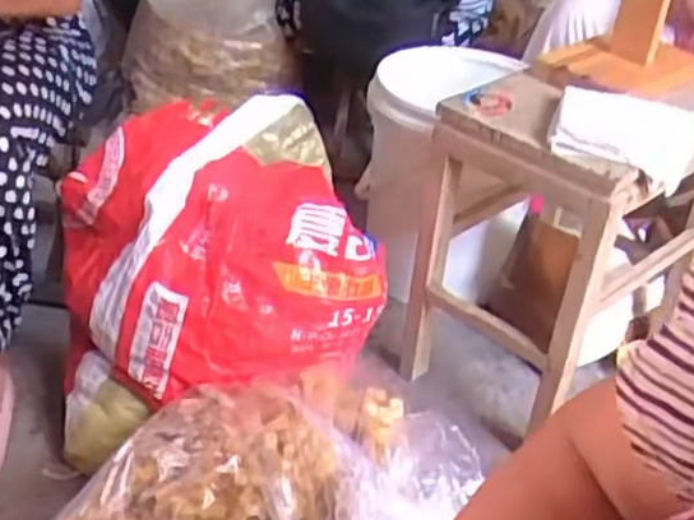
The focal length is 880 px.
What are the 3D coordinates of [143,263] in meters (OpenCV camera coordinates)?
(-0.240, 0.004, 1.041)

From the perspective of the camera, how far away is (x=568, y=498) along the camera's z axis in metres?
0.388

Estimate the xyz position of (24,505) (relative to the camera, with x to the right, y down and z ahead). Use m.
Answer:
(-0.397, 0.303, 1.091)

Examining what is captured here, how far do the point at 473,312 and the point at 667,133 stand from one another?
32.6cm

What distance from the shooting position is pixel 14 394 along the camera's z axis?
119.3 cm

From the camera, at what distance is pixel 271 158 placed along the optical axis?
4.013 feet

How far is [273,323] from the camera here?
1.052 metres

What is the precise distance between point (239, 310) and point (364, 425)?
0.645 ft

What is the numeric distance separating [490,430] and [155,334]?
0.488m

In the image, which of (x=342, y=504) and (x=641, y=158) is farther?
(x=641, y=158)

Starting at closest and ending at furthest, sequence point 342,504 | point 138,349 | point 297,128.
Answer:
point 342,504 → point 138,349 → point 297,128

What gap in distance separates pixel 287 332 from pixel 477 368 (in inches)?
15.29

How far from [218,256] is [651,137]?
51.4 cm

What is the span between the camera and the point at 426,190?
1.212 m

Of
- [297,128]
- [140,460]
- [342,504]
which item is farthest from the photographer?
[297,128]

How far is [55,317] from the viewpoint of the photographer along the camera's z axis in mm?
1357

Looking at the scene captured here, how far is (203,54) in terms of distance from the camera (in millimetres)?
1499

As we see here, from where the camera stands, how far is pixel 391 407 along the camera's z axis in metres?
1.000

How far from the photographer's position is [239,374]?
3.380 feet

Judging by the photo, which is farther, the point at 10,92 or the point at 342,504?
the point at 10,92

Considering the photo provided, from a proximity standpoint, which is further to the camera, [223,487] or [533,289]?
[533,289]

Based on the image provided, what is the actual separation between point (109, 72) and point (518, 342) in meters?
0.756

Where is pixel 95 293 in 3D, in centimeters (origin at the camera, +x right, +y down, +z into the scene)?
(-31.2, 4.2, 109.4)
